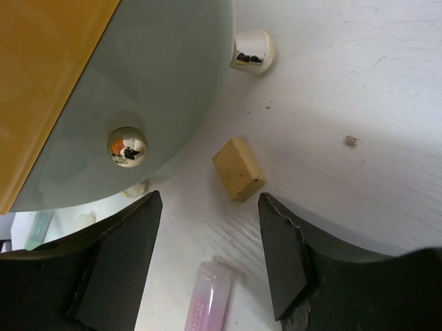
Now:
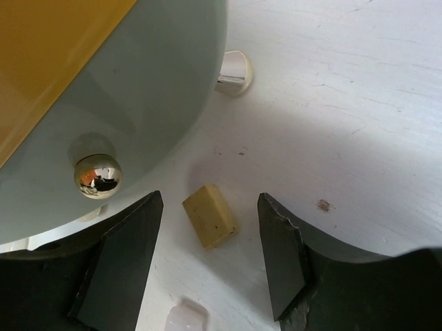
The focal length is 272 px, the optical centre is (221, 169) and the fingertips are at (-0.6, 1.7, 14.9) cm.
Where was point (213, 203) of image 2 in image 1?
[239, 154]
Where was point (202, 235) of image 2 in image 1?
[228, 185]
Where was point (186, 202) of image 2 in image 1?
[215, 157]
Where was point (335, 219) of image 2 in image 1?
[362, 154]
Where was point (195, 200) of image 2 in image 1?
[222, 154]
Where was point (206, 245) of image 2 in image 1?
[232, 195]
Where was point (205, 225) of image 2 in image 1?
[231, 176]
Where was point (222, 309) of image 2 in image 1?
[251, 263]
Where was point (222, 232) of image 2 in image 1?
[246, 179]
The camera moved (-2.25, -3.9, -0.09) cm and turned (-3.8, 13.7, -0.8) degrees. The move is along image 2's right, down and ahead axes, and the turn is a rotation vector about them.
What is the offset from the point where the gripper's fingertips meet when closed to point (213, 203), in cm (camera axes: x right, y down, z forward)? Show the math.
Match in image 1: (239, 154)
Lens distortion: small
Without the rotation = (239, 154) rotated by (3.8, -13.7, 0.8) degrees = (174, 135)
Shift in y = 135 - 203 = -68 px
Pixels from centre = 135 - 169 = -34 px
Depth = (focal length · move down - pixels from centre · move ahead) / shift = (272 · (-3.9) - (-34) · (-0.09)) / (-68) = (-1060.8 - 3.06) / (-68) = -1063.86 / (-68) = 15.6 cm
Right of the camera = (x - centre x) · depth / focal length = (213 - 221) · 15.6 / 272 = -0.5 cm
Down from the camera = (y - centre y) · depth / focal length = (203 - 169) · 15.6 / 272 = 1.9 cm
Offset = (right, down, depth) - fingertips = (-0.5, 1.9, 15.6) - (-0.6, 1.7, 14.9) = (0.1, 0.2, 0.7) cm
If I closed now, would that point be between the fingertips? yes
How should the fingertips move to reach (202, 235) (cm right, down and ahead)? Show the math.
Match in image 1: (228, 185)
Lens distortion: small
Without the rotation = (228, 185) rotated by (3.8, -13.7, 0.8) degrees = (162, 167)
Shift in y = 167 - 235 = -68 px
Pixels from centre = 167 - 169 = -2 px
Depth = (focal length · move down - pixels from centre · move ahead) / shift = (272 · (-3.9) - (-2) · (-0.09)) / (-68) = (-1060.8 - 0.18) / (-68) = -1060.98 / (-68) = 15.6 cm
Right of the camera = (x - centre x) · depth / focal length = (202 - 221) · 15.6 / 272 = -1.1 cm
Down from the camera = (y - centre y) · depth / focal length = (235 - 169) · 15.6 / 272 = 3.8 cm
Offset = (right, down, depth) - fingertips = (-1.1, 3.8, 15.6) - (-0.6, 1.7, 14.9) = (-0.5, 2.1, 0.7) cm
If I closed now, would that point be between the fingertips? no
